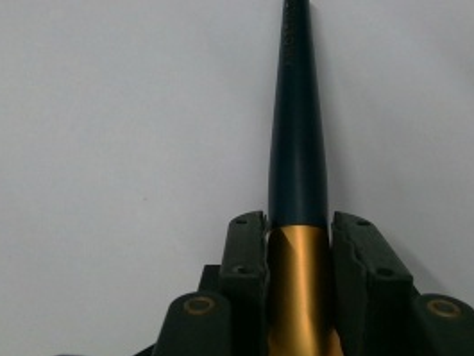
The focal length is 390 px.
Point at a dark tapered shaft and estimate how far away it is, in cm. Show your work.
Location: (295, 134)
Opposite edges: (274, 114), (319, 114)
Span in the image = 319 - 274 = 45 px
Real span: about 1.2 cm
Depth = focal length * real span / span in the image = 390 * 1.2 / 45 = 10.4 cm
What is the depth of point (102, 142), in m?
0.143
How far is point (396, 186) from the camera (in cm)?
12.7
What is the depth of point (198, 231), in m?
0.130
